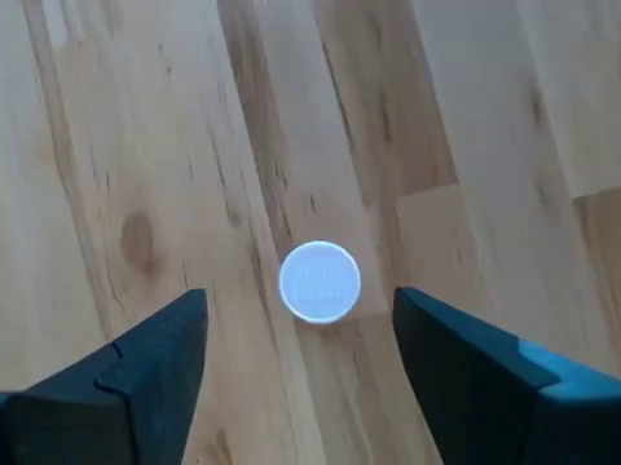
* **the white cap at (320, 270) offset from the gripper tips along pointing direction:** 1 inch
